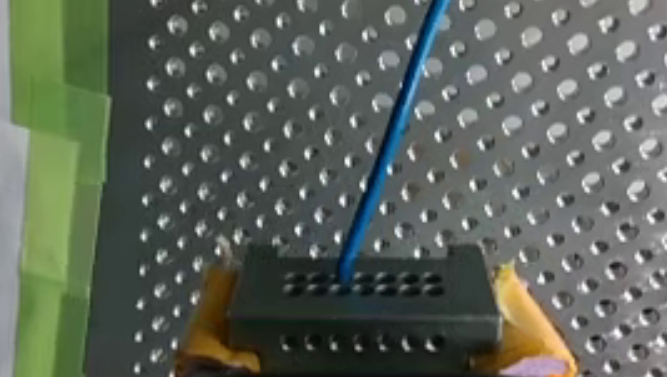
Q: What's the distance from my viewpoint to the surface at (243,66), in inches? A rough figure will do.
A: It's about 14 in away.
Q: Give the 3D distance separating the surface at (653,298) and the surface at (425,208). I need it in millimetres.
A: ~114 mm
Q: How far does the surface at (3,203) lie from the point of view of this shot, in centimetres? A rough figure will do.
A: The depth is 40 cm.
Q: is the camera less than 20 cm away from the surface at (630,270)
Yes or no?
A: No.
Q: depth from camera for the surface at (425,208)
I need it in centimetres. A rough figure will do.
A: About 36 cm from the camera.
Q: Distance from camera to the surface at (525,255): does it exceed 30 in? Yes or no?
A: No.
